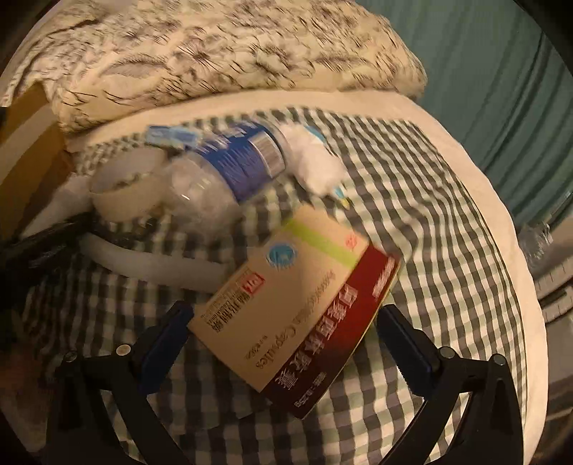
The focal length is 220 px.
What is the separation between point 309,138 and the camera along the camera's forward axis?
0.156 meters

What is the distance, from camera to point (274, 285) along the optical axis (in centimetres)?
10.7

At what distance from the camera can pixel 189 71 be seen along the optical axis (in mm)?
230

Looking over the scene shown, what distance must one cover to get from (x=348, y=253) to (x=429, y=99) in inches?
62.34

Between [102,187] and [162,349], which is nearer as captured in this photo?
[162,349]

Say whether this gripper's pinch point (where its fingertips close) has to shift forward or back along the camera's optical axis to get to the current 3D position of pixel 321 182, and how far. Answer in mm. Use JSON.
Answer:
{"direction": "forward", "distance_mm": 23}

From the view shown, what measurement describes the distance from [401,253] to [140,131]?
336mm

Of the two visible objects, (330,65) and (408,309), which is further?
(330,65)

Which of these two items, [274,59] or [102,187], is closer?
[102,187]

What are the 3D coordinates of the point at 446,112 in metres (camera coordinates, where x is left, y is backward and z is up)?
(-1.144, -1.070, 0.912)

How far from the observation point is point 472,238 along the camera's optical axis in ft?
0.532

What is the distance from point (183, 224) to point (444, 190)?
25.4cm

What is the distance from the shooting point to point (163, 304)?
4.95 inches

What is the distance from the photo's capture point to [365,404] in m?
0.100

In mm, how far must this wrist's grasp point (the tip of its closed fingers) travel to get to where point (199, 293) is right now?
58

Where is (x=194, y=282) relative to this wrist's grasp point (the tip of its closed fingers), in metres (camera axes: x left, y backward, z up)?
(0.061, -0.005, 0.009)

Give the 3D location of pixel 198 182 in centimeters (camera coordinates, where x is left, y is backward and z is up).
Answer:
(5.2, -12.0, 3.4)

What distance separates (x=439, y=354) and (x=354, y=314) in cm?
4.8

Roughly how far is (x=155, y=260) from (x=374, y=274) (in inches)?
5.61

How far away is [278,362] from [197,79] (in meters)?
0.356

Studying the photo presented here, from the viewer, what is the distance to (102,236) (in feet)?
0.468

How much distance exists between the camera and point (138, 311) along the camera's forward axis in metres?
0.120

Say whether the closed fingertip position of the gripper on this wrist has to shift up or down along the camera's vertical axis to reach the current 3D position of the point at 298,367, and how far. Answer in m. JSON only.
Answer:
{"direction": "down", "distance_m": 0.020}

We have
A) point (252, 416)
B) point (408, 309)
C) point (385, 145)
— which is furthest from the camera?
point (385, 145)

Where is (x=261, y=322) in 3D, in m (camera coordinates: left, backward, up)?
(0.012, -0.097, -0.038)

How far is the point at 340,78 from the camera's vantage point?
306 mm

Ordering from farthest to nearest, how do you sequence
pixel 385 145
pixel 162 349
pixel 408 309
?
pixel 385 145, pixel 408 309, pixel 162 349
